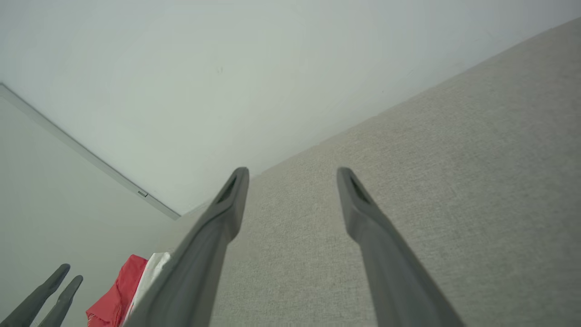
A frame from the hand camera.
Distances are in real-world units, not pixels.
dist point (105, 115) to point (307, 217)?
The straight-line distance between point (105, 115) and point (307, 217) is 78.6 centimeters.
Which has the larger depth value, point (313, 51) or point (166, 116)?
As for point (313, 51) and point (166, 116), the farther away is point (166, 116).
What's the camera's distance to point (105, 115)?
Seen from the camera, point (105, 115) lies at a depth of 71.5 centimeters.
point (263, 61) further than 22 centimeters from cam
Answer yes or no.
Yes.
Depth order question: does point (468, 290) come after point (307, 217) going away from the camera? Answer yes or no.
No.
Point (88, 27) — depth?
The z-distance from the camera to point (88, 27) is 54.7 centimeters.
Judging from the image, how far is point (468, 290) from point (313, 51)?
As the crow flies, point (468, 290) to point (313, 51) is 50.7 centimeters.
